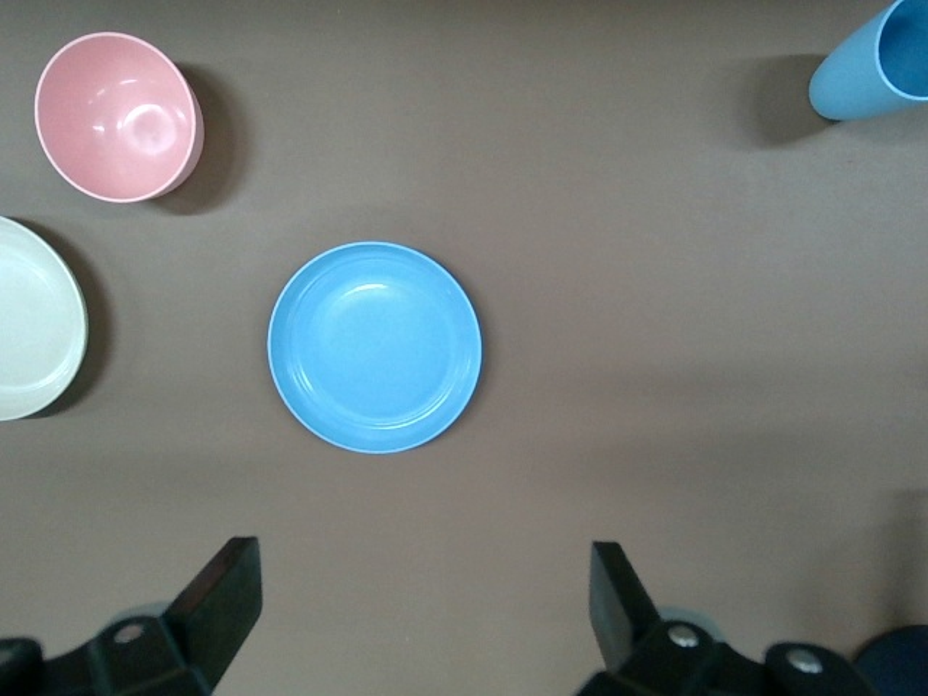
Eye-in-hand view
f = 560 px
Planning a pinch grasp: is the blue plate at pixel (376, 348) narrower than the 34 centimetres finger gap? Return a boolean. True
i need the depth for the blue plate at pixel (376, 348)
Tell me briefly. Maybe 53.6 centimetres.
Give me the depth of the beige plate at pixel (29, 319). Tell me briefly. 53.3 centimetres, roughly.
